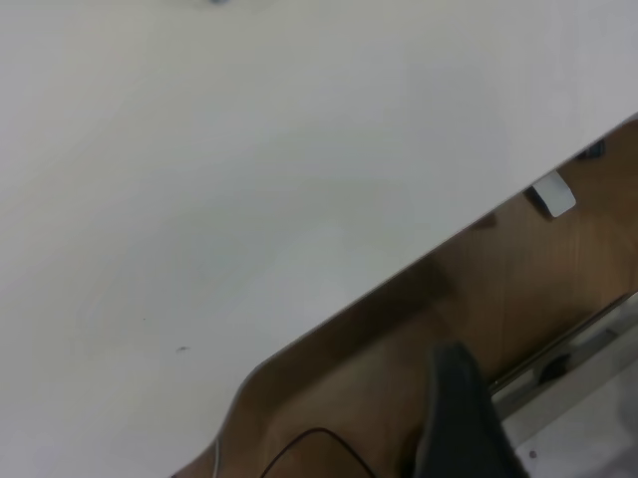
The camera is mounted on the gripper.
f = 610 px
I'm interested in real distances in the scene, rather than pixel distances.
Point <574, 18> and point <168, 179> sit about 31.3 centimetres from each other.
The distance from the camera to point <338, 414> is 112.3 centimetres.
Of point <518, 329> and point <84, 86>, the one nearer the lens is point <84, 86>.
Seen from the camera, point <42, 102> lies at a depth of 41.3 centimetres.
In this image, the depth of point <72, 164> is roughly 40.2 centimetres.
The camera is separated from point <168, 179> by 40.2 centimetres.
